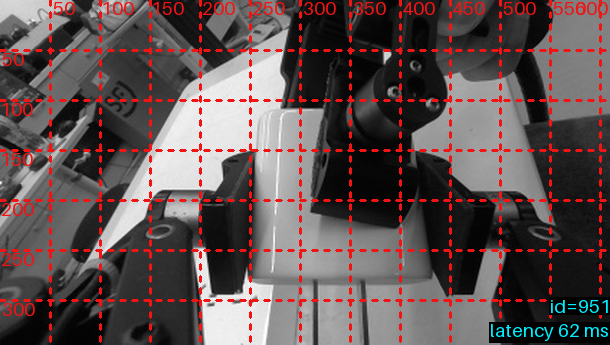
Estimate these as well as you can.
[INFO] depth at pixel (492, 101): 229 millimetres
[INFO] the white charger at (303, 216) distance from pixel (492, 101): 209 millimetres
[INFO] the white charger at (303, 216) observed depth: 86 millimetres
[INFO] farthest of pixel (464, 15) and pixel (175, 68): pixel (175, 68)
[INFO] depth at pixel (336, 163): 71 millimetres
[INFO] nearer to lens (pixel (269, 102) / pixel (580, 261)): pixel (580, 261)
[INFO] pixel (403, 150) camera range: 75 millimetres
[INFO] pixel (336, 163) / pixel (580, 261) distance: 52 millimetres
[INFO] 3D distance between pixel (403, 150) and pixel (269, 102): 368 millimetres
